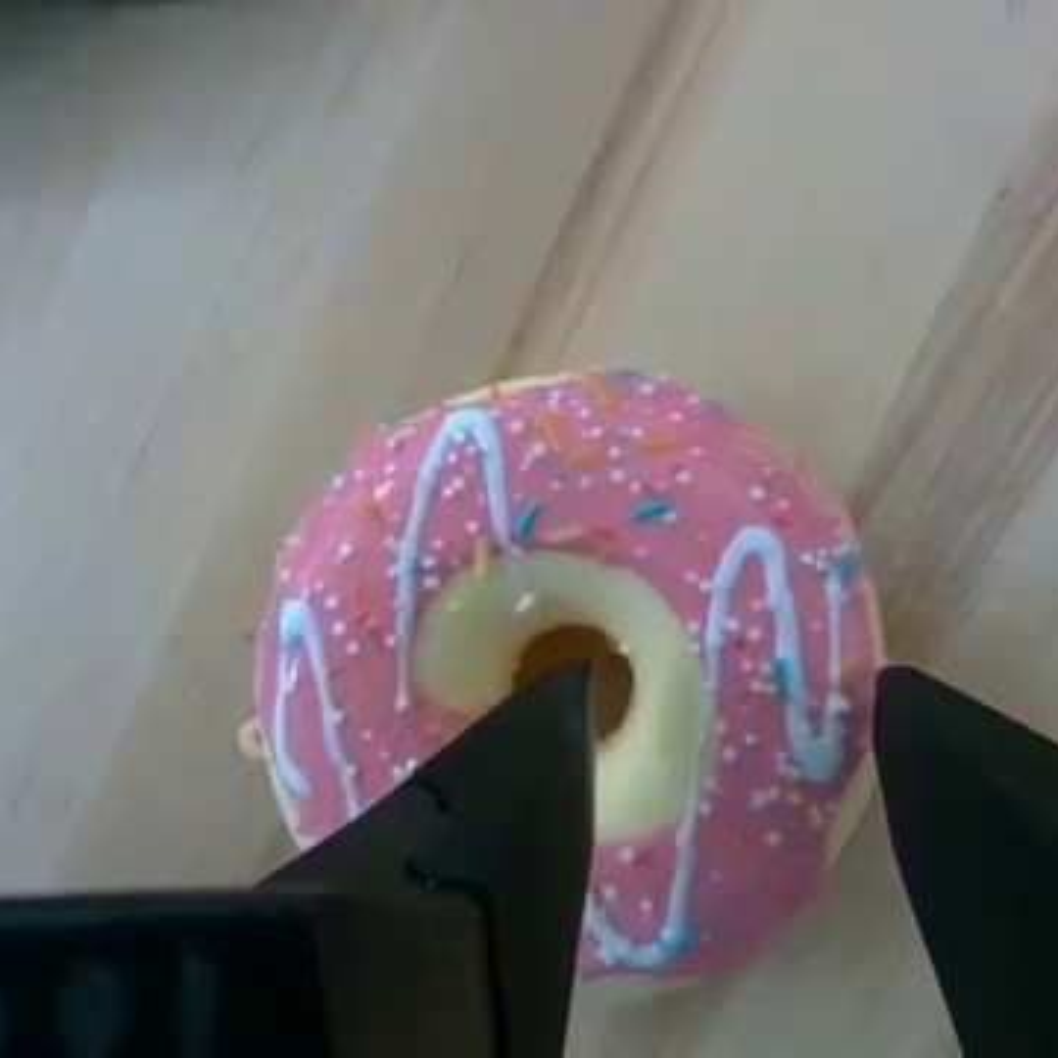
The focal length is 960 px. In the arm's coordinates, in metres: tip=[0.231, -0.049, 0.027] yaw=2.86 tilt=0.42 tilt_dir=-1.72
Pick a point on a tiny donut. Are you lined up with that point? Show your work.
Tiny donut: pixel (571, 518)
Where the gripper would land: (749, 703)
Gap right in the picture ≈ -0.020 m
Gap up in the picture ≈ 0.021 m
Picture right, in the arm's axes = (cos(yaw), sin(yaw)) = (cos(2.86), sin(2.86)) = (-0.961, 0.278)
Picture up, in the arm's axes = (-sin(yaw), cos(yaw)) = (-0.278, -0.961)
Move = gap right × picture right + gap up × picture up = -0.020 × (-0.961, 0.278) + 0.021 × (-0.278, -0.961) = (0.013, -0.026) m
New position = tip + move = (0.231, -0.049) + (0.013, -0.026) = (0.244, -0.075) m
Distance to move = √(0.013² + (-0.026)²) = 0.029 m
Lined up (within 0.02 m)? 0.029 ≥ 0.02, so no
